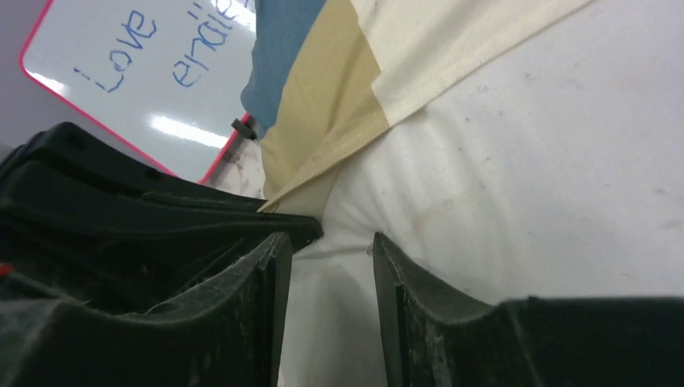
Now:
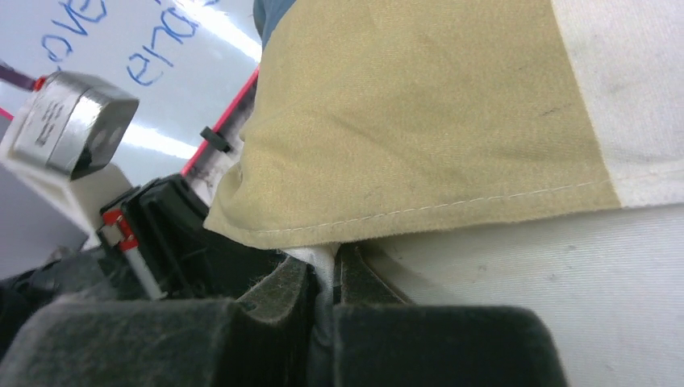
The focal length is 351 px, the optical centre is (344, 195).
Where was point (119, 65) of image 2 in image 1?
[167, 71]
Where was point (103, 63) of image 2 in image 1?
[154, 70]
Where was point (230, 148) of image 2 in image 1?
[255, 136]
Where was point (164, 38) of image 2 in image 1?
[201, 47]
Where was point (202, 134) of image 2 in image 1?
[233, 125]
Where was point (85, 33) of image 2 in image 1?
[140, 47]
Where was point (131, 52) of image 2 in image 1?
[175, 60]
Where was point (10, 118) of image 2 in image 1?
[88, 117]
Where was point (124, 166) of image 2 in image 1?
[172, 153]
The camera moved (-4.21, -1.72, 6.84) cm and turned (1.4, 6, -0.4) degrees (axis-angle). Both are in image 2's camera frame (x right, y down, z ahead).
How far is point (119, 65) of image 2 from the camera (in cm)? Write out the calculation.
Same point in image 1: (167, 71)
Lens distortion: small
Corrected for the turn = (167, 71) rotated by (-1.4, -6, 0.4) degrees = (121, 72)
Parallax in y = 72 − 65 = 7 px, too small to triangulate
Depth ≈ 38.4 cm
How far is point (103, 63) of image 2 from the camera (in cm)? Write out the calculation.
Same point in image 1: (154, 70)
Lens distortion: small
Corrected for the turn = (154, 70) rotated by (-1.4, -6, 0.4) degrees = (106, 70)
Parallax in y = 70 − 63 = 7 px, too small to triangulate
Depth ≈ 38.1 cm
